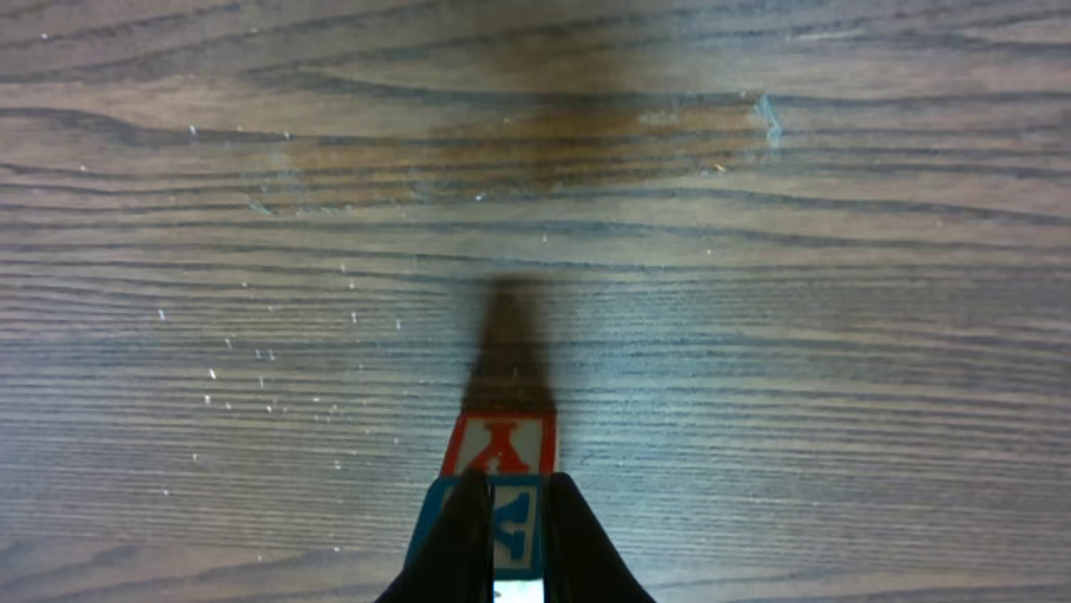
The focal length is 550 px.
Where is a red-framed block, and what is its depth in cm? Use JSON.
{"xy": [504, 443], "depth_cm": 15.1}
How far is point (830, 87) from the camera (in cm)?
11.7
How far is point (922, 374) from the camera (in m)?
0.15
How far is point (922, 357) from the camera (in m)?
0.14
